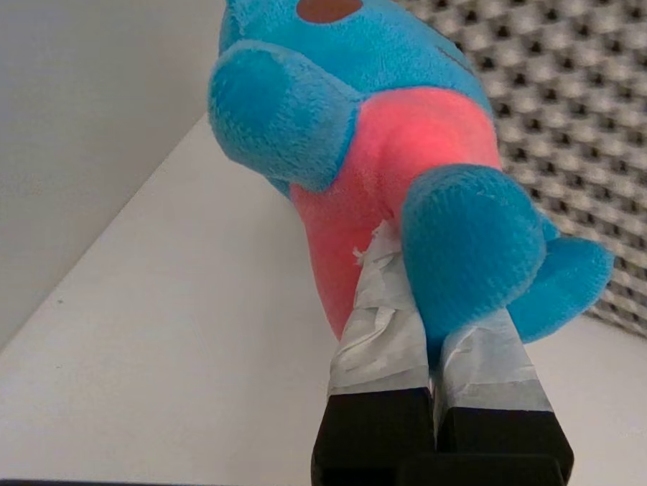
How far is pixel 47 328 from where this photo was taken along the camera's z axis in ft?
0.761

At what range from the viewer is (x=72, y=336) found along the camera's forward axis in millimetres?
242

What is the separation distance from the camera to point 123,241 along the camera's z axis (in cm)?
28.7

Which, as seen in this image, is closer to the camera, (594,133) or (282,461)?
(282,461)

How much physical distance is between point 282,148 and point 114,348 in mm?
166

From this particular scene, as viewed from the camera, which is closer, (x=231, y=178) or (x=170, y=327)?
(x=170, y=327)

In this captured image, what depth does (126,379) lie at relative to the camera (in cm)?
23.7

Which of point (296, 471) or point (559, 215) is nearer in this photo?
point (296, 471)

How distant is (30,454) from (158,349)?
0.069 m

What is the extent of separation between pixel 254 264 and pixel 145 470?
140mm

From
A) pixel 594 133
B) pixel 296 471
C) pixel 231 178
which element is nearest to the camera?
pixel 296 471

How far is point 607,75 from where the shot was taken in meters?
0.270

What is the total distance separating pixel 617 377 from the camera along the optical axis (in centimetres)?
33.1

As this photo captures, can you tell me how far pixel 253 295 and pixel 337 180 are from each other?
168 mm

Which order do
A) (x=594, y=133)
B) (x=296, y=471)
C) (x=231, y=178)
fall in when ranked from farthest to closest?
(x=231, y=178)
(x=594, y=133)
(x=296, y=471)

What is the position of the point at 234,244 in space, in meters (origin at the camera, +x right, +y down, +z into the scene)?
(-0.059, 0.001, 0.326)

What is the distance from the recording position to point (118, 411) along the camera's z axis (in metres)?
0.225

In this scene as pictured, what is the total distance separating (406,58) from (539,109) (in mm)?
179

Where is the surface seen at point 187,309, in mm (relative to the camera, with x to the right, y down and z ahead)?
(-77, 38, 276)

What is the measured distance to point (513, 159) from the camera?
0.312m

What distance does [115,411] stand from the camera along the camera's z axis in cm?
22.5

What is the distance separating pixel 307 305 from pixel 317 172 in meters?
0.172

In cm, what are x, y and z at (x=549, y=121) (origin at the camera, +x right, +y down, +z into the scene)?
(14.7, -8.0, 29.0)
